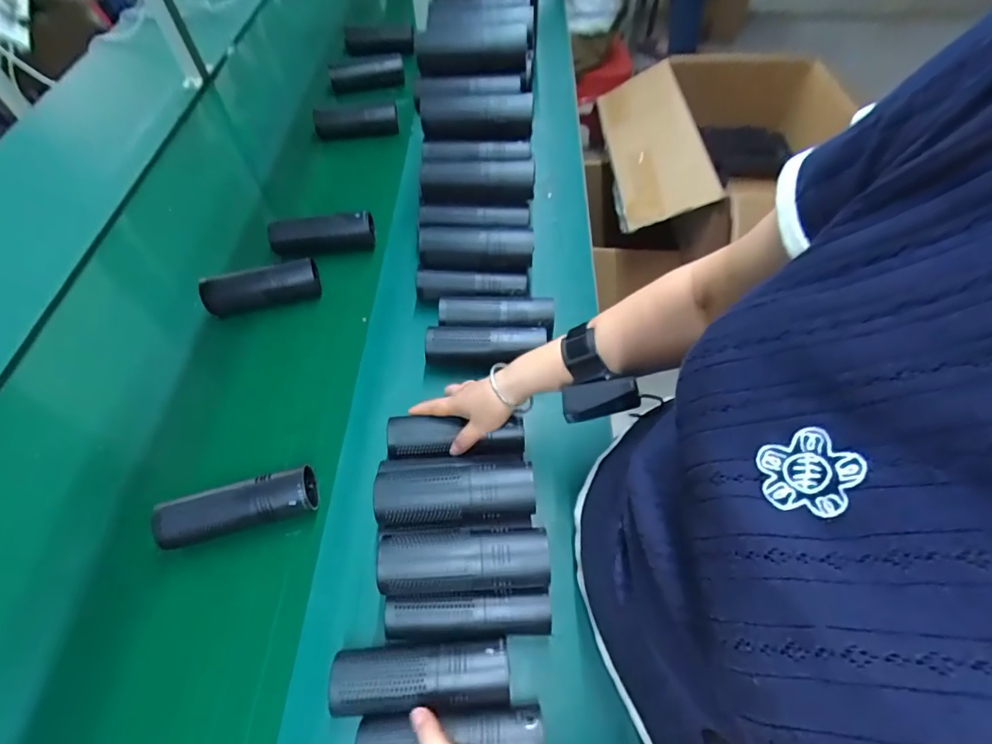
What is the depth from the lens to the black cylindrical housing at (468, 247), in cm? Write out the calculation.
Edge pixels: (418, 247), (533, 251)
True span parallel to the image plane ≈ 16.9 cm
Apparent span = sqrt((533 - 418)^2 + (251 - 247)^2) = 115 px
Focal length ≈ 480 px
Depth = focal length * true span / apparent span = 480 * 16.9 / 115 = 70.5 cm
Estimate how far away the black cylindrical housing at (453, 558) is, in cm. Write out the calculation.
Edge pixels: (376, 567), (549, 555)
True span parallel to the image plane ≈ 17.3 cm
Apparent span = sqrt((549 - 376)^2 + (567 - 555)^2) = 173 px
Depth = focal length * true span / apparent span = 480 * 17.3 / 173 = 48.0 cm
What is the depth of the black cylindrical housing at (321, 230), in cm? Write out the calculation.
Edge pixels: (268, 239), (374, 230)
True span parallel to the image plane ≈ 17.7 cm
Apparent span = sqrt((374 - 268)^2 + (239 - 230)^2) = 106 px
Depth = focal length * true span / apparent span = 480 * 17.7 / 106 = 80.2 cm
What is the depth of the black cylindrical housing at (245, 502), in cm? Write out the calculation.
Edge pixels: (152, 530), (317, 485)
True span parallel to the image plane ≈ 19.4 cm
Apparent span = sqrt((317 - 152)^2 + (530 - 485)^2) = 171 px
Depth = focal length * true span / apparent span = 480 * 19.4 / 171 = 54.5 cm
